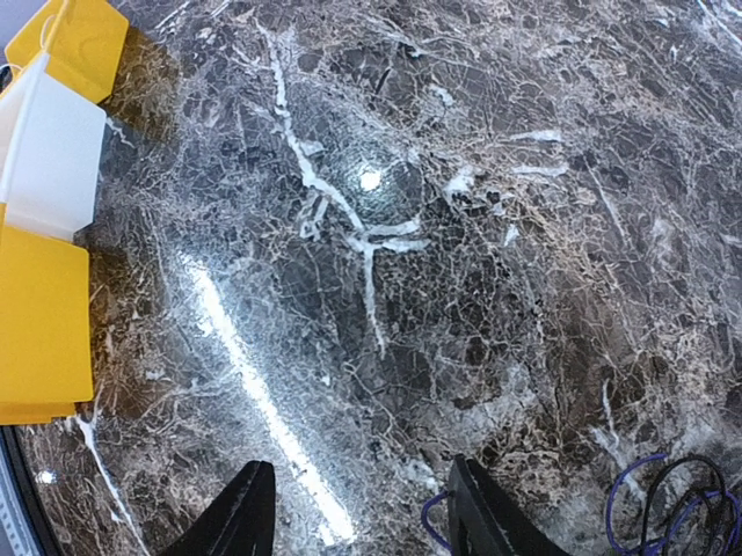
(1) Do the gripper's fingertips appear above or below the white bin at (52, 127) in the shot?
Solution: Below
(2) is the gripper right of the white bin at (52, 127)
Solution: Yes
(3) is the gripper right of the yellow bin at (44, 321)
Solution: Yes
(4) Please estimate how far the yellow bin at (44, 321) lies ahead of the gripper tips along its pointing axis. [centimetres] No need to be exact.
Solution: 9 cm
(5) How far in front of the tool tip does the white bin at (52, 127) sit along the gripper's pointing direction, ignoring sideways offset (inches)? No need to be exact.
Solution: 6 in
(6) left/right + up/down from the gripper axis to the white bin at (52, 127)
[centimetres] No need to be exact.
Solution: 21 cm to the left, 9 cm up
